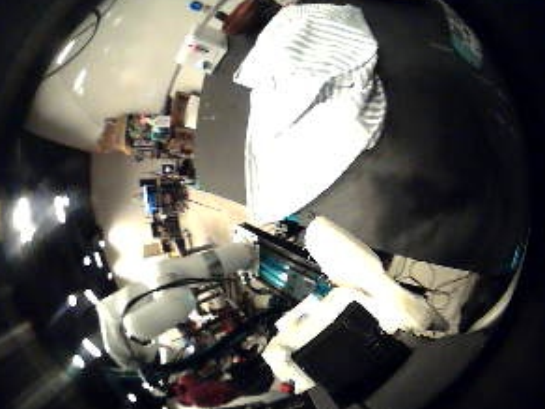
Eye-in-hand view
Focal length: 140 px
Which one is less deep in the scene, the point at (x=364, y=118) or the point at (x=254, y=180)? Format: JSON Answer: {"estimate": "point at (x=364, y=118)"}
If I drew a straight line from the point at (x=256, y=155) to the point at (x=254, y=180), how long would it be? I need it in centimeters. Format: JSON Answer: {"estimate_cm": 5.7}
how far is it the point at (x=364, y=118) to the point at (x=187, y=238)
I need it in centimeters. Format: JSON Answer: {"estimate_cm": 502.1}
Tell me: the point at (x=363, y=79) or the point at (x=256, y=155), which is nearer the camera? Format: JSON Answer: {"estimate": "point at (x=363, y=79)"}
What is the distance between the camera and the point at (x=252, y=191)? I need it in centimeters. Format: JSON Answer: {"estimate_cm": 28.1}
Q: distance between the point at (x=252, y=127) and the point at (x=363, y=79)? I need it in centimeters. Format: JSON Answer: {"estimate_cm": 24.9}
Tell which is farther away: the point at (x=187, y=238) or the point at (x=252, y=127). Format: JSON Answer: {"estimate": "point at (x=187, y=238)"}
